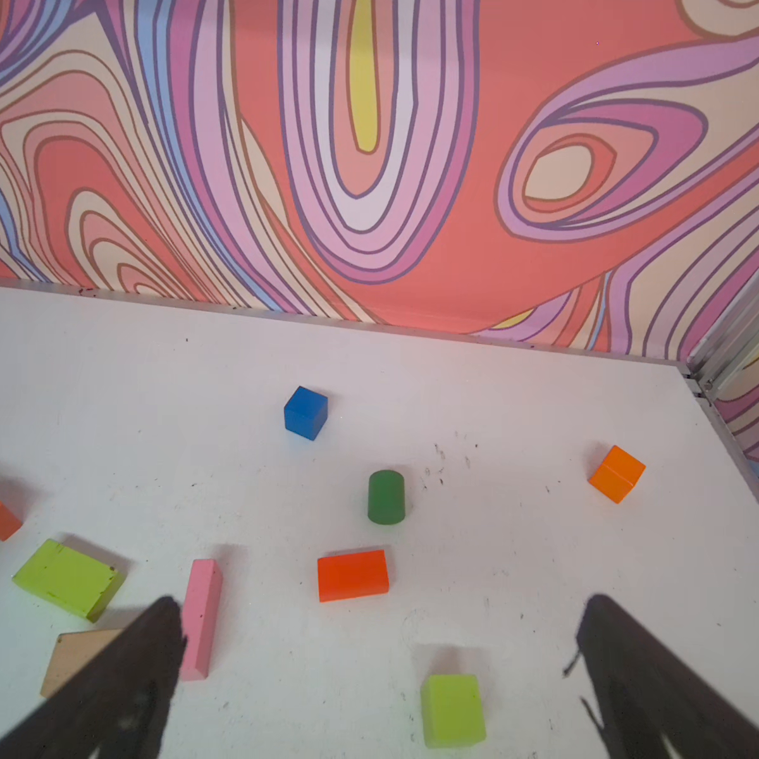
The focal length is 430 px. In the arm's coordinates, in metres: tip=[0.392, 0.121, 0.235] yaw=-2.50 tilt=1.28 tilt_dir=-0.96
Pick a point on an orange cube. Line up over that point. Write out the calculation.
Orange cube: pixel (617, 475)
Spot straight below the gripper: below the image
Error right in the image ~ 0.230 m
Error up in the image ~ 0.185 m
Image right, in the arm's axes = (cos(yaw), sin(yaw)) = (cos(-2.50), sin(-2.50)) = (-0.801, -0.598)
Image up, in the arm's axes = (-sin(yaw), cos(yaw)) = (0.598, -0.801)
Move = error right * image right + error up * image up = 0.230 * (-0.801, -0.598) + 0.185 * (0.598, -0.801) = (-0.074, -0.286) m
Goal = tip + move = (0.392, 0.121) + (-0.074, -0.286) = (0.318, -0.165) m
Length of the move = sqrt((-0.074)**2 + (-0.286)**2) = 0.295 m
Lined up to begin with (within 0.02 m)? 0.295 >= 0.02, so no
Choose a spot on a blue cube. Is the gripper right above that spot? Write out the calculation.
Blue cube: pixel (305, 412)
Spot straight below the gripper: below the image
Error right in the image ~ -0.050 m
Error up in the image ~ 0.226 m
Image right, in the arm's axes = (cos(yaw), sin(yaw)) = (cos(-2.50), sin(-2.50)) = (-0.801, -0.598)
Image up, in the arm's axes = (-sin(yaw), cos(yaw)) = (0.598, -0.801)
Move = error right * image right + error up * image up = -0.050 * (-0.801, -0.598) + 0.226 * (0.598, -0.801) = (0.175, -0.151) m
Goal = tip + move = (0.392, 0.121) + (0.175, -0.151) = (0.567, -0.030) m
Length of the move = sqrt(0.175**2 + (-0.151)**2) = 0.231 m
Lined up (within 0.02 m)? 0.231 >= 0.02, so no
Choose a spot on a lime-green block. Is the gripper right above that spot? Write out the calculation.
Lime-green block: pixel (61, 575)
Spot straight below the gripper: below the image
Error right in the image ~ -0.198 m
Error up in the image ~ 0.089 m
Image right, in the arm's axes = (cos(yaw), sin(yaw)) = (cos(-2.50), sin(-2.50)) = (-0.801, -0.598)
Image up, in the arm's axes = (-sin(yaw), cos(yaw)) = (0.598, -0.801)
Move = error right * image right + error up * image up = -0.198 * (-0.801, -0.598) + 0.089 * (0.598, -0.801) = (0.212, 0.047) m
Goal = tip + move = (0.392, 0.121) + (0.212, 0.047) = (0.604, 0.168) m
Length of the move = sqrt(0.212**2 + 0.047**2) = 0.217 m
Lined up (within 0.02 m)? 0.217 >= 0.02, so no
